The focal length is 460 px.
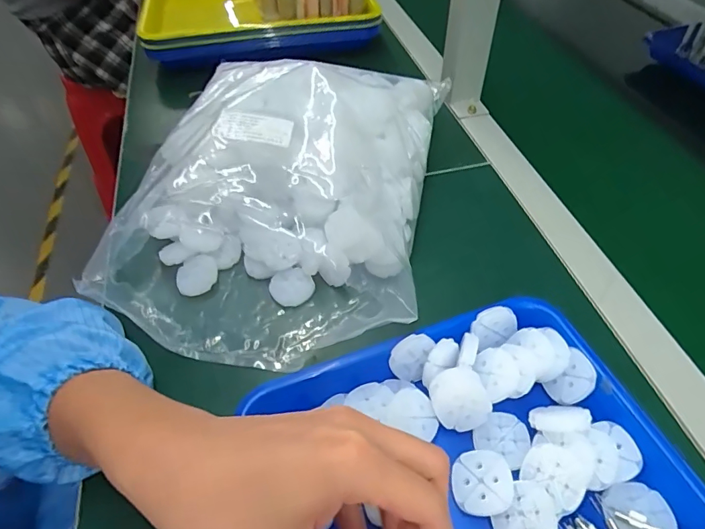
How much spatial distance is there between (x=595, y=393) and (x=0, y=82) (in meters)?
1.580

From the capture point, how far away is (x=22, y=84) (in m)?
1.227

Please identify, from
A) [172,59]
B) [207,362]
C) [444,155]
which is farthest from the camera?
[172,59]

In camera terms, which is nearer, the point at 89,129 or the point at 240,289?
the point at 240,289

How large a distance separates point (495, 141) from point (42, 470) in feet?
1.691

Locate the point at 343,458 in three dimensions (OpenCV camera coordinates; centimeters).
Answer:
(-0.4, 8.0, 19.0)

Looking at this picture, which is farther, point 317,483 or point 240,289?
point 240,289

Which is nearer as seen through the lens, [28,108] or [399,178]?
[399,178]

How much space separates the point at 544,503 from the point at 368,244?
0.218m

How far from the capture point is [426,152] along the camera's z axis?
0.461m

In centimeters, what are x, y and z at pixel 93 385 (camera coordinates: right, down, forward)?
(-15.1, 7.0, 27.0)

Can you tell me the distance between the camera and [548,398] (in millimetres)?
313

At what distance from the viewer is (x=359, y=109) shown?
0.418 m

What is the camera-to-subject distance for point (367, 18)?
674 millimetres

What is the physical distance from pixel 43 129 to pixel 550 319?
4.776 ft

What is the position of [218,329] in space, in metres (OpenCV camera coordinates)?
(-0.108, 0.053, 0.371)

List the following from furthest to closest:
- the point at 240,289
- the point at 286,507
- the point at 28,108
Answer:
the point at 28,108
the point at 240,289
the point at 286,507

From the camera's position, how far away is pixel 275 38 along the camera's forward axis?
0.665 meters

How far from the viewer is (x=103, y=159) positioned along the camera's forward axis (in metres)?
1.348

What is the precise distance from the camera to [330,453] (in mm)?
191

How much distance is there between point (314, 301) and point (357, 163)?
126mm

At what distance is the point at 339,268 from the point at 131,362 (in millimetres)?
171

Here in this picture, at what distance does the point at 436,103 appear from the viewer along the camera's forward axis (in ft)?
1.725
